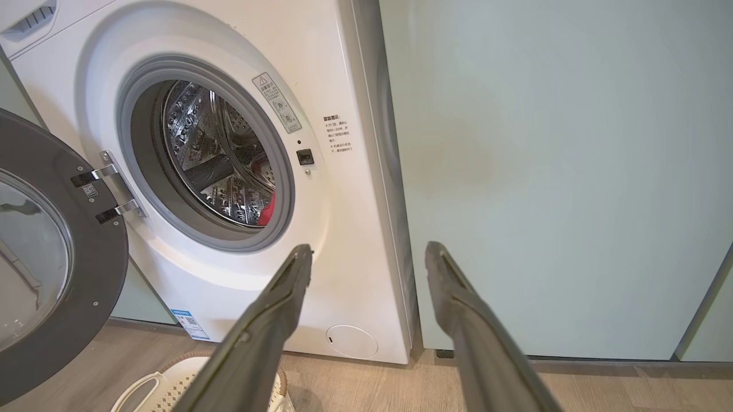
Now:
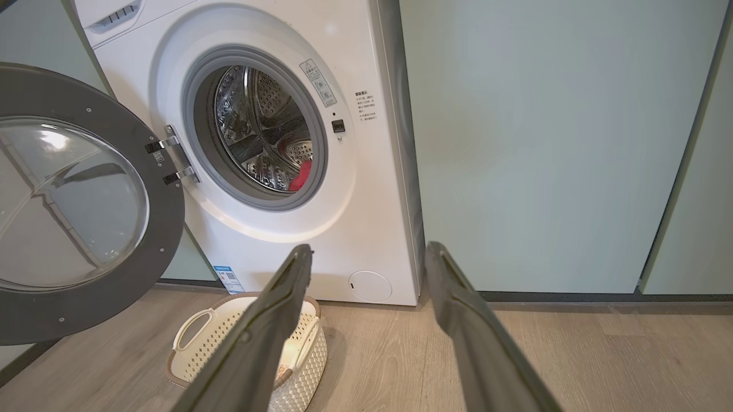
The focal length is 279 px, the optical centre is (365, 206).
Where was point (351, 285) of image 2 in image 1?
[330, 339]
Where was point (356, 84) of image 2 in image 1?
[324, 107]
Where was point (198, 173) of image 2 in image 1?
[144, 206]
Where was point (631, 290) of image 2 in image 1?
[667, 357]
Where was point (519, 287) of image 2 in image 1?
[531, 350]
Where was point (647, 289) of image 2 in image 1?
[687, 356]
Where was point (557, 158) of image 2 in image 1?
[588, 204]
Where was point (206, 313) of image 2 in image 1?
[152, 379]
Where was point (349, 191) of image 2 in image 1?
[322, 235]
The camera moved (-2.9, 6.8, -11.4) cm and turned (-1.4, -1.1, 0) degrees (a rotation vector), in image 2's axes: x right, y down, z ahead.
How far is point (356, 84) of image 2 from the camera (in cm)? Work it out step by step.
Same point in image 1: (324, 107)
Lens distortion: small
Corrected for the turn = (324, 107) rotated by (1.4, 1.1, 0) degrees = (329, 100)
Disparity in x = 329 - 356 = -27 px
Pixels from centre = 329 - 365 = -36 px
Depth = (focal length * move right - pixels from centre * move ahead) / disparity = (279 * (-2.9) - (-36) * (-11.4)) / (-27) = (-809.1 - 410.4) / (-27) = -1219.5 / (-27) = 45.2 cm
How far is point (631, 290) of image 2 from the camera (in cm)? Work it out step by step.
Same point in image 1: (667, 357)
Lens distortion: too large to triangulate
Estimated depth: about 54.7 cm
